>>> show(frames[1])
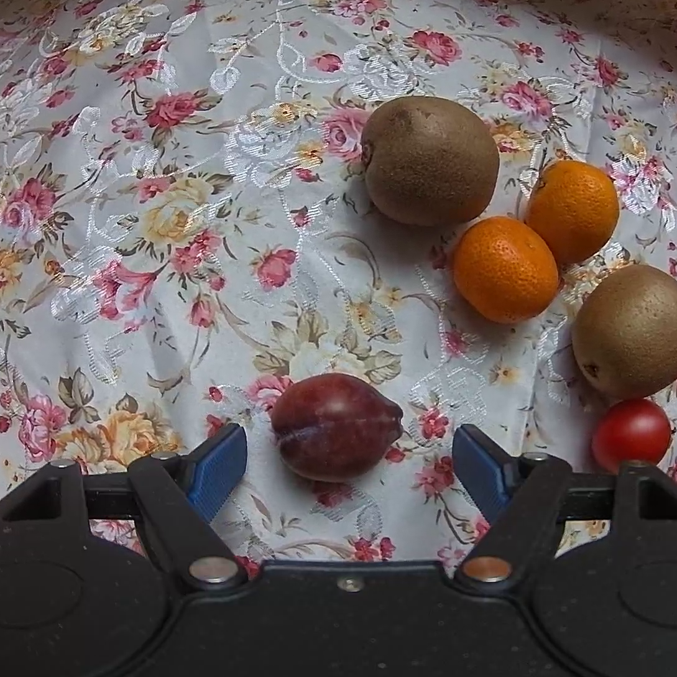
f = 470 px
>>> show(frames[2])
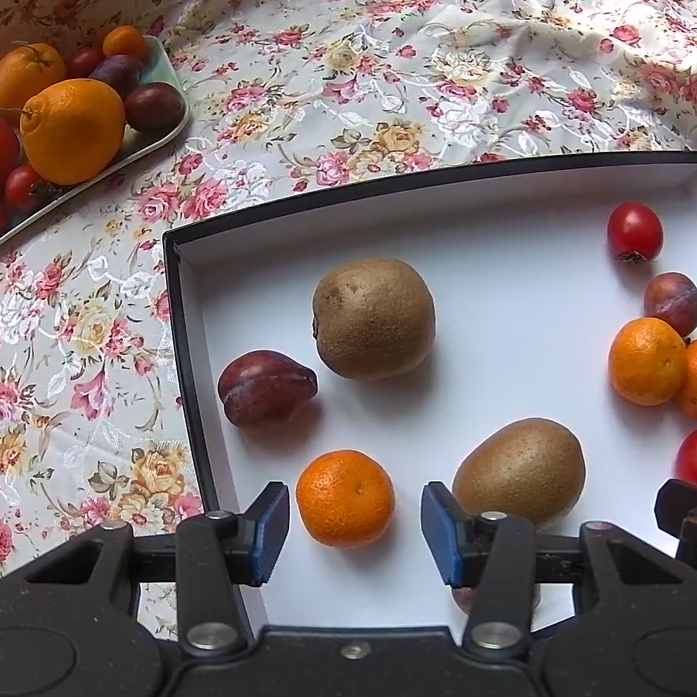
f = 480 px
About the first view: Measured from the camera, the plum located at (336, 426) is 5 inches away.
